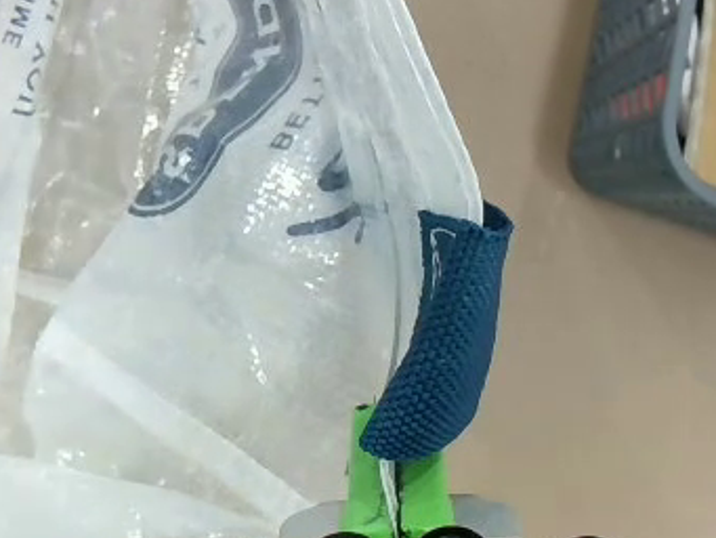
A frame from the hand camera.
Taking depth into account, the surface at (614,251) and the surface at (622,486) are 12.1 centimeters apart.
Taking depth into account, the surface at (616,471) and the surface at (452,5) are 24.6 centimeters apart.
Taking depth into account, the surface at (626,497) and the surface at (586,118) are 19.2 centimeters apart.
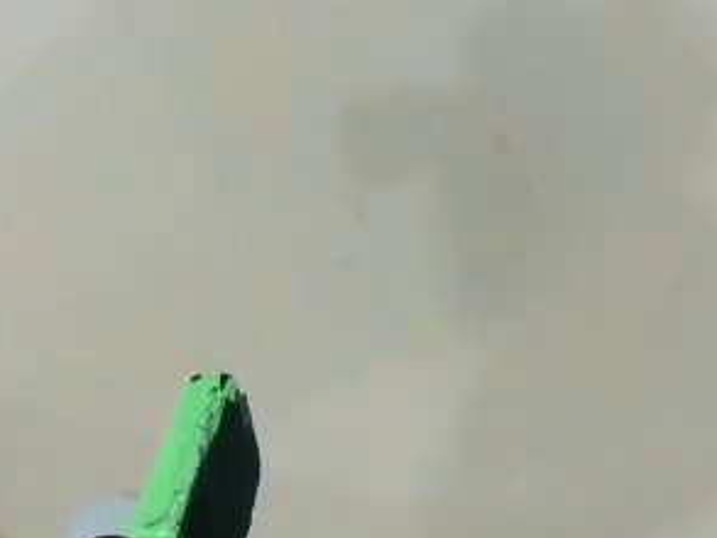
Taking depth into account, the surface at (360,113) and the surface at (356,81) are 1.5 centimeters apart.
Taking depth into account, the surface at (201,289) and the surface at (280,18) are 14.3 centimeters apart.
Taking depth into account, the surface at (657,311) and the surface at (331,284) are 16.1 centimeters apart.
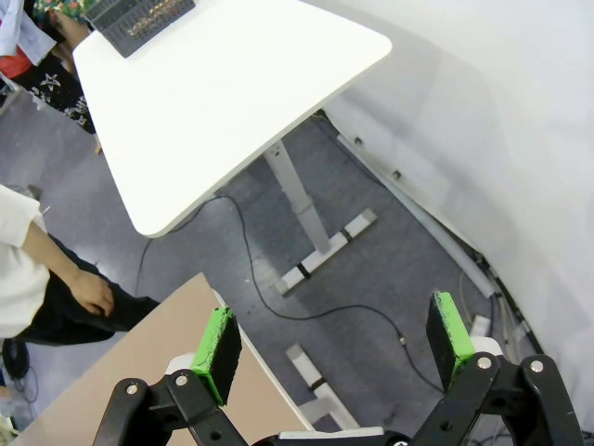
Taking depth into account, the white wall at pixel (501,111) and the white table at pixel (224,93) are 57.7 centimeters apart.
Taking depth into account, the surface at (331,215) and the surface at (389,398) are 78.9 centimeters apart.
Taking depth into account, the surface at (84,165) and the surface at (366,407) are 233.0 centimeters apart.
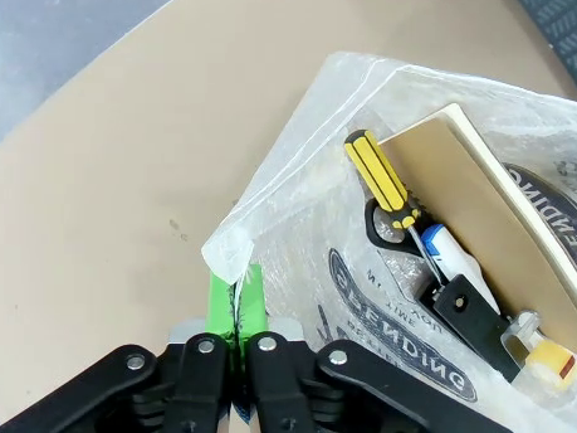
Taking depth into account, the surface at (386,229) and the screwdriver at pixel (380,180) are 4.2 centimeters apart.
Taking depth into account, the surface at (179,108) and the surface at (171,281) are 14.9 centimeters apart.
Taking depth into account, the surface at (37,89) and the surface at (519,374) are 148.9 centimeters apart.
